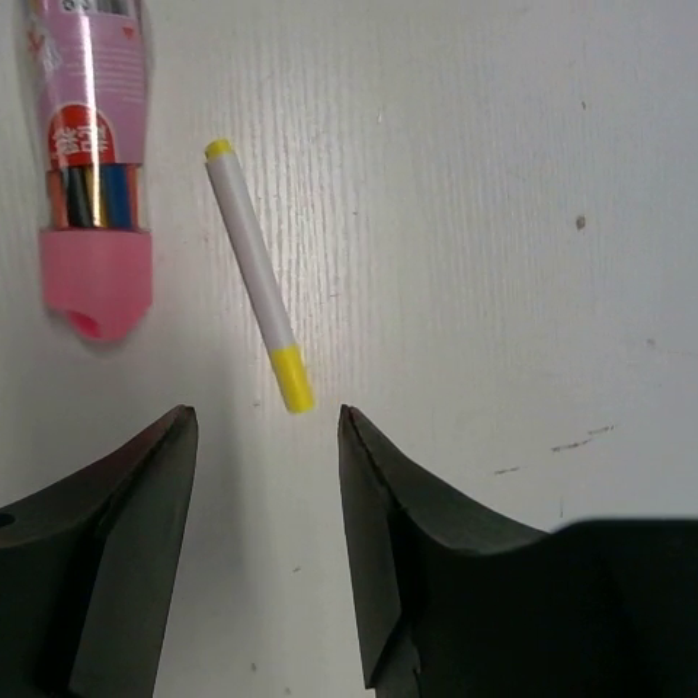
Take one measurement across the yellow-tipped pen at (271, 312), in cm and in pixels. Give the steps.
Real size: about 12.3 cm
Edges: (215, 142), (304, 412)
Size in the image = sqrt((304 - 215)^2 + (412 - 142)^2) = 284 px
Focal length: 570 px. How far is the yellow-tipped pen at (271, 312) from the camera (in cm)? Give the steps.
Depth = focal length * real size / size in the image = 570 * 12.3 / 284 = 24.7 cm
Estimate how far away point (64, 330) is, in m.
0.243
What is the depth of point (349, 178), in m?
0.257
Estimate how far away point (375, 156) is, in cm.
25.8
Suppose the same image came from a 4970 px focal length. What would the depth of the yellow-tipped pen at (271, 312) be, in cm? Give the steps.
Depth = focal length * real size / size in the image = 4970 * 12.3 / 284 = 215.2 cm
